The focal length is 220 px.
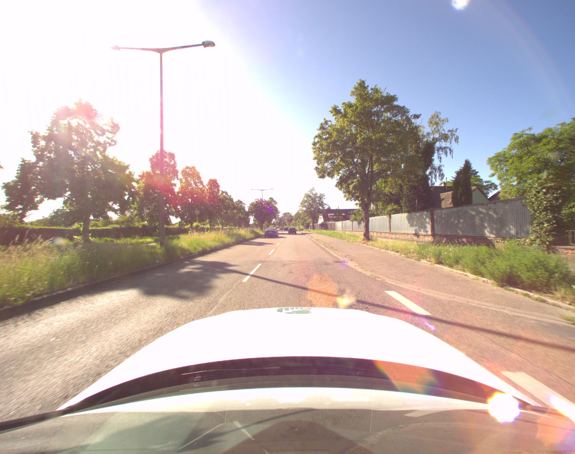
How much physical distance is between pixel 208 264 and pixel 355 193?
11.4m

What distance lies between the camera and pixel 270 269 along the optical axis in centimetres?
777

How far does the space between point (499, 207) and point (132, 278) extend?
47.3 feet

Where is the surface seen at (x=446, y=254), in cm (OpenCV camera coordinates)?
(502, 94, 699)

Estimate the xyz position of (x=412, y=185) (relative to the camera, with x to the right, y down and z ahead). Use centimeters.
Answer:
(974, -315, 1726)

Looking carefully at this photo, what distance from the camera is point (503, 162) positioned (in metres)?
26.2

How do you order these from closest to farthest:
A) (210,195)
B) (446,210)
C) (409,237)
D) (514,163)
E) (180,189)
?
(446,210), (409,237), (514,163), (180,189), (210,195)

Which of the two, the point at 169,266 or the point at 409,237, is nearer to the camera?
the point at 169,266

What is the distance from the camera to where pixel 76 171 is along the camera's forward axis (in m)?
21.7

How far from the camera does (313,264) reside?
29.1 feet

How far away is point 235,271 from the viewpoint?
7.45 meters

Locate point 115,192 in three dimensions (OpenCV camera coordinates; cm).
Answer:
(-1857, -352, 2276)

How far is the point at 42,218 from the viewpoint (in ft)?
114

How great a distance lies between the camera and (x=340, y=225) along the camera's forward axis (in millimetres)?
40062

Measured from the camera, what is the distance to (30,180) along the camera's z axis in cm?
1875

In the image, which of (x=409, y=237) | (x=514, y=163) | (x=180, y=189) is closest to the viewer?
(x=409, y=237)

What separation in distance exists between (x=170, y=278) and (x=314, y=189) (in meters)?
54.3

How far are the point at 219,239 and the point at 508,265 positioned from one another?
15.7 m

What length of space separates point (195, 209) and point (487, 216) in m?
47.0

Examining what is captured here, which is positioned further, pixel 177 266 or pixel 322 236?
pixel 322 236

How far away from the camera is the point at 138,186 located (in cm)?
3195

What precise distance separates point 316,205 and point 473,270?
52320 mm

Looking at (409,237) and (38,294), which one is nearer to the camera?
(38,294)
